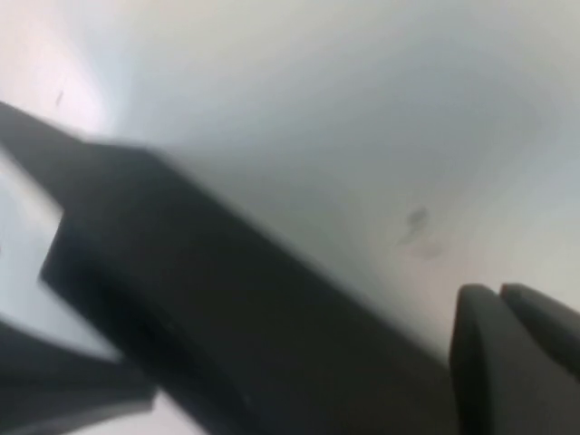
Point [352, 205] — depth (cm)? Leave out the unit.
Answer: 21.1
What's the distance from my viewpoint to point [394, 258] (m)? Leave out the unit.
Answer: 0.203
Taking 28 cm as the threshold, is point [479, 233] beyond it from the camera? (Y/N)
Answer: N
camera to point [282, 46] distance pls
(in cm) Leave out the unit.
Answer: 22.6
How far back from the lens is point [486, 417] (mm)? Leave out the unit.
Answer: 77
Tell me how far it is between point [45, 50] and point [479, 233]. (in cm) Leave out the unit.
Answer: 24.8
